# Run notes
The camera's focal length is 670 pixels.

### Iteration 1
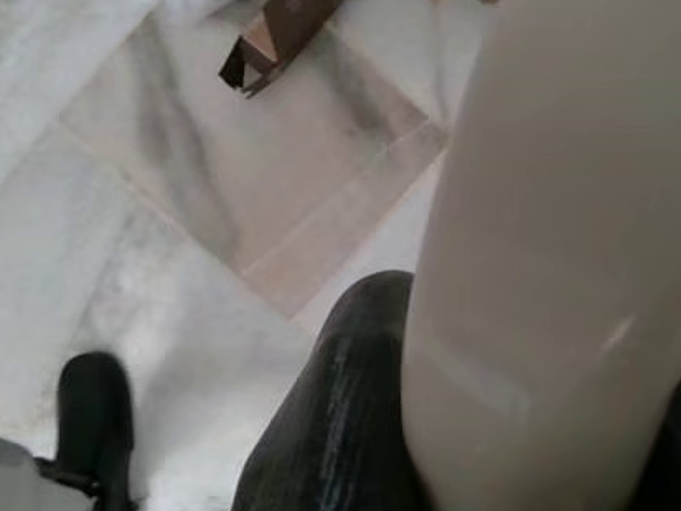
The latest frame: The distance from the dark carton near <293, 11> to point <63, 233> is 0.330 m.

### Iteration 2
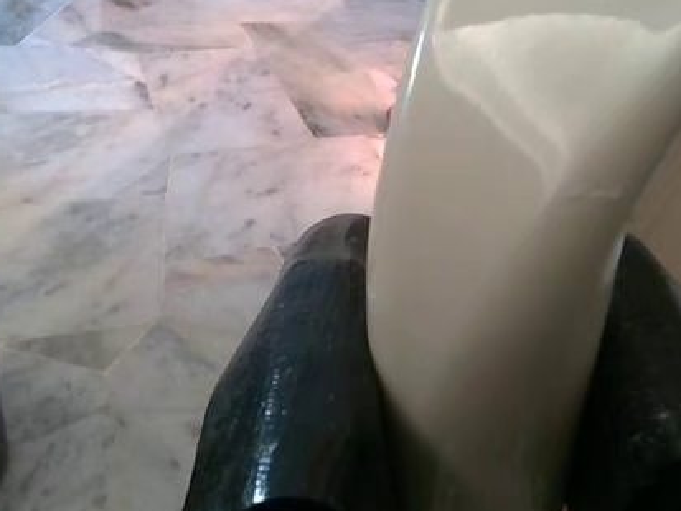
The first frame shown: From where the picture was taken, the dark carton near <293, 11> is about 0.659 m away.
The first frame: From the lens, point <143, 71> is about 0.709 m away.
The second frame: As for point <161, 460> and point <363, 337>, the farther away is point <161, 460>.
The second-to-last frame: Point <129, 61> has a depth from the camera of 0.711 m.
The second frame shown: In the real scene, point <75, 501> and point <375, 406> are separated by 0.889 m, point to point.
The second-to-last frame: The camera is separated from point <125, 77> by 0.712 m.
